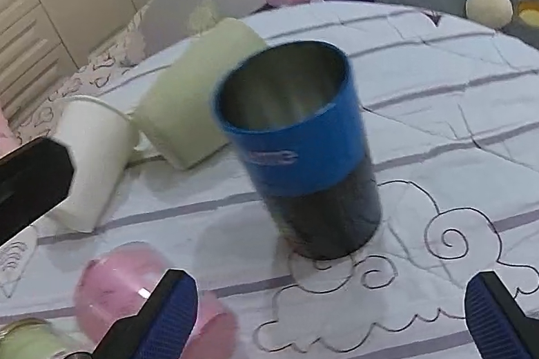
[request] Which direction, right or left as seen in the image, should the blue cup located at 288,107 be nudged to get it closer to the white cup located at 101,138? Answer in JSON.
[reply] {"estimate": "left"}
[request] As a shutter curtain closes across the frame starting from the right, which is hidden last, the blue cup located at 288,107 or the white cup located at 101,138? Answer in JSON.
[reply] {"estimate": "the white cup"}
